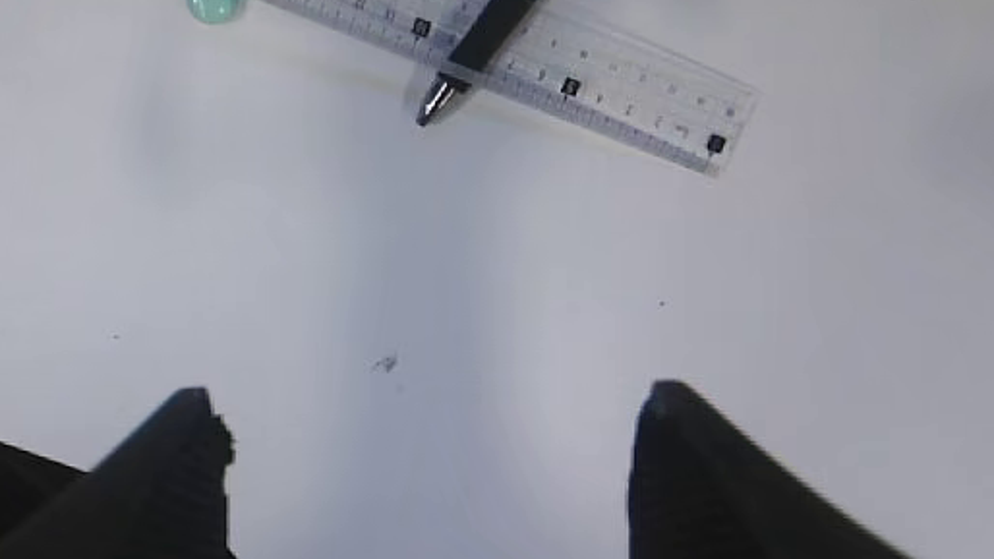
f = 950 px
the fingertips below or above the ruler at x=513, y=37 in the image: Below.
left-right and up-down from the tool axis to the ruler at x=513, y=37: Right: 33 mm, then up: 1 mm.
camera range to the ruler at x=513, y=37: 297 mm.
